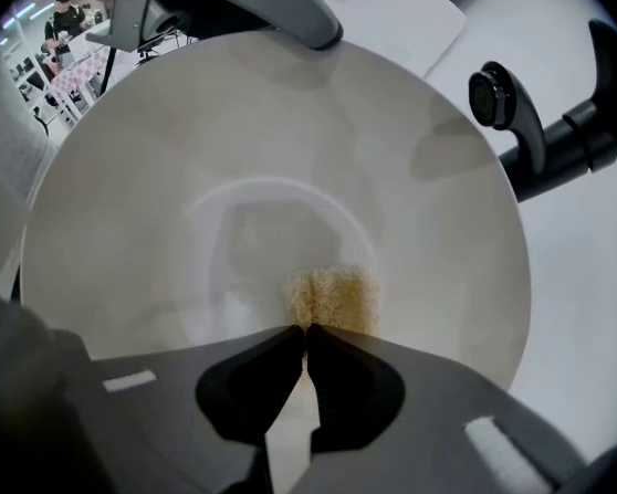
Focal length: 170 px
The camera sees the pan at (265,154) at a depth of 3.8 in.
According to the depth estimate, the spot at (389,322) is 4.2 in from the camera.
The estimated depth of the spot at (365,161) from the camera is 3.8 in.
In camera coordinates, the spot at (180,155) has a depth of 3.6 in.
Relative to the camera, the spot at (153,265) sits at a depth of 4.0 in.
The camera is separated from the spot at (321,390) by 3.4 in.
